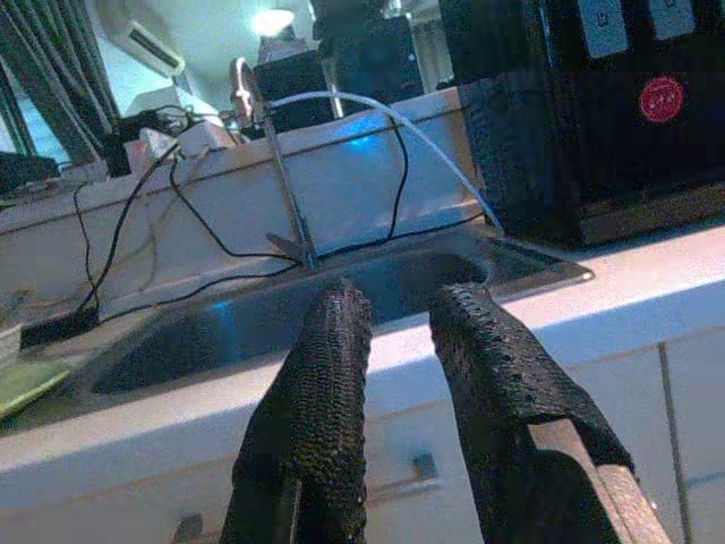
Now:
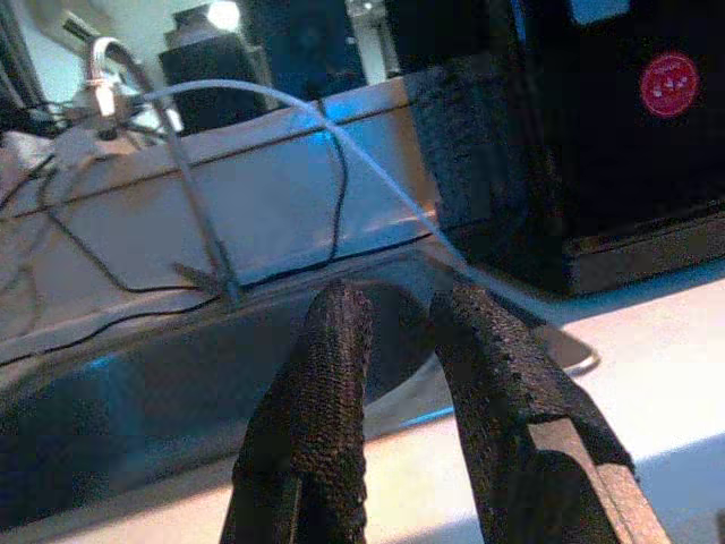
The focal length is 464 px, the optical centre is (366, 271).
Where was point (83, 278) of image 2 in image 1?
[193, 245]
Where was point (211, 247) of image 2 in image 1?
[295, 223]
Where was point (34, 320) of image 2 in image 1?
[153, 278]
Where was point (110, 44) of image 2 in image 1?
[242, 63]
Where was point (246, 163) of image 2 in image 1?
[327, 156]
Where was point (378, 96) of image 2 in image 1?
[437, 103]
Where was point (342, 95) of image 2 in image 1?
[407, 102]
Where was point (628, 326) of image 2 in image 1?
[619, 261]
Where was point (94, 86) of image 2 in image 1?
[241, 96]
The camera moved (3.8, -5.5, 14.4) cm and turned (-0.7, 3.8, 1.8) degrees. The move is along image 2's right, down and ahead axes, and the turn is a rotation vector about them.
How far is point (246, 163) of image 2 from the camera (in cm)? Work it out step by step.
Same point in image 1: (327, 156)
Lens distortion: small
Corrected for the turn = (327, 156) rotated by (0.7, -3.8, -1.8) degrees = (292, 151)
Parallax in x = 292 - 246 = 46 px
Pixels from centre = 292 - 366 = -74 px
Depth = (focal length × move right - pixels from centre × move ahead) / parallax = (464 × 3.8 - (-74) × 14.4) / 46 = (1763.2 - (-1065.6)) / 46 = 2828.8 / 46 = 61.5 cm
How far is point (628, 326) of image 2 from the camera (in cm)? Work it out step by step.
Same point in image 1: (619, 261)
Lens distortion: small
Corrected for the turn = (619, 261) rotated by (0.7, -3.8, -1.8) degrees = (580, 249)
Parallax in y = 249 - 326 = -77 px
Pixels from centre = 249 - 271 = -22 px
Depth = (focal length × move down - pixels from centre × move ahead) / parallax = (464 × (-5.5) - (-22) × 14.4) / (-77) = (-2552 - (-316.8)) / (-77) = -2235.2 / (-77) = 29.0 cm
